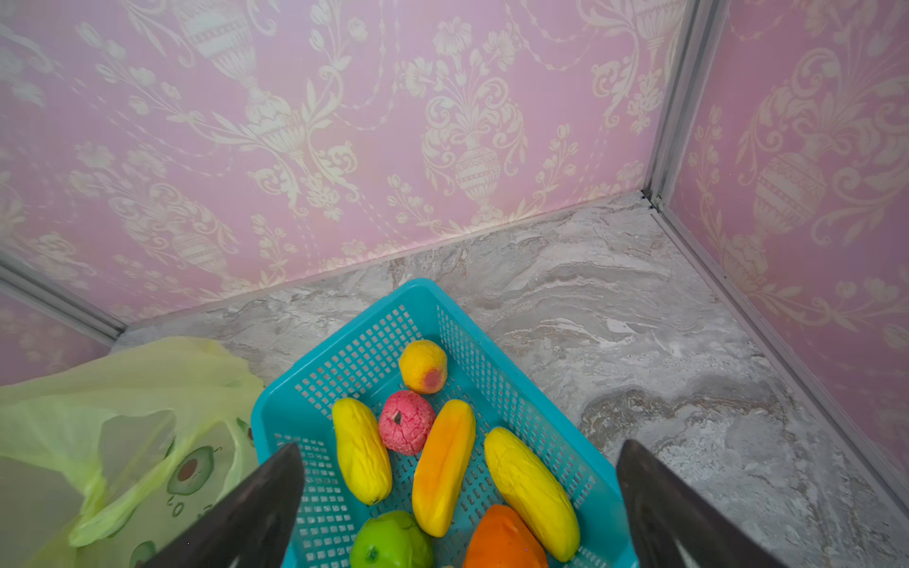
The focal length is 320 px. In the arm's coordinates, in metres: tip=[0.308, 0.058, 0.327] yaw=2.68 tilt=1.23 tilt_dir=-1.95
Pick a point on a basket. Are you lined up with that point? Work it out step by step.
Basket: at (352, 365)
Going straight down, the gripper lands at: (523, 547)
Offset right in the image: about -0.204 m
Offset up in the image: about 0.189 m
Image right, in the arm's axes = (cos(yaw), sin(yaw)) = (cos(2.68), sin(2.68)) = (-0.895, 0.445)
Image up, in the arm's axes = (-sin(yaw), cos(yaw)) = (-0.445, -0.895)
Move = offset right * image right + offset up * image up = -0.204 * (-0.895, 0.445) + 0.189 * (-0.445, -0.895) = (0.098, -0.260) m
Goal = tip + move = (0.308, 0.058) + (0.098, -0.260) = (0.406, -0.202) m
Distance to move = sqrt(0.098^2 + (-0.260)^2) = 0.278 m
Lined up (within 0.02 m)? 0.278 >= 0.02, so no
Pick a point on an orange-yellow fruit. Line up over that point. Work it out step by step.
Orange-yellow fruit: at (424, 359)
Going straight down, the gripper lands at: (523, 547)
Offset right in the image: about -0.100 m
Offset up in the image: about 0.183 m
Image right, in the arm's axes = (cos(yaw), sin(yaw)) = (cos(2.68), sin(2.68)) = (-0.895, 0.445)
Image up, in the arm's axes = (-sin(yaw), cos(yaw)) = (-0.445, -0.895)
Move = offset right * image right + offset up * image up = -0.100 * (-0.895, 0.445) + 0.183 * (-0.445, -0.895) = (0.008, -0.208) m
Goal = tip + move = (0.308, 0.058) + (0.008, -0.208) = (0.316, -0.150) m
Distance to move = sqrt(0.008^2 + (-0.208)^2) = 0.208 m
Lined up to begin with (within 0.02 m)? 0.208 >= 0.02, so no
